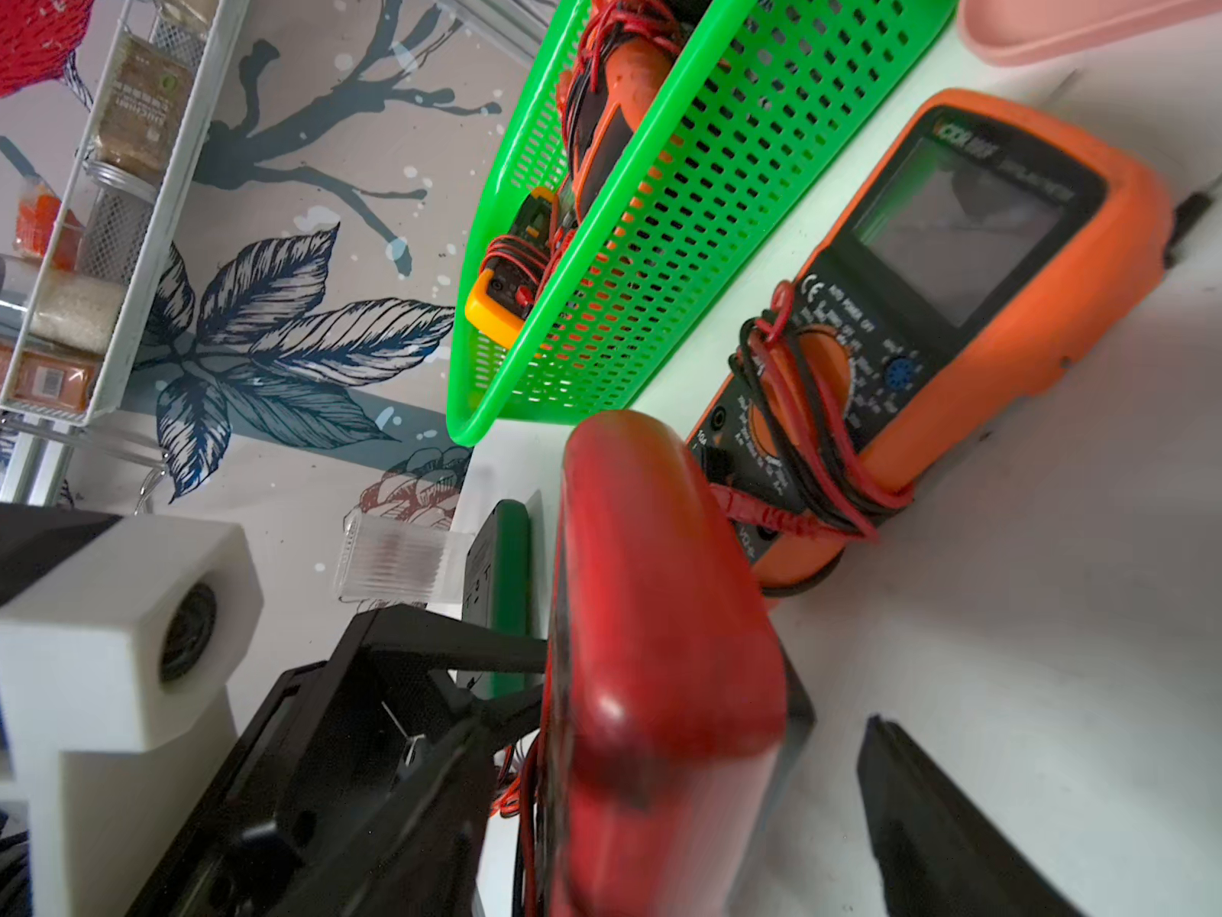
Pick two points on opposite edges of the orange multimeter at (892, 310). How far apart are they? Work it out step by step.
Real size ≈ 8.0 cm
Opposite edges: (824, 240), (993, 416)
Size in the image = √((993 - 824)² + (416 - 240)²) = 244 px
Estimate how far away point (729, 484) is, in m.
0.195
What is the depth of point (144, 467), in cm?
54.3
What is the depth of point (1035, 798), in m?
0.134
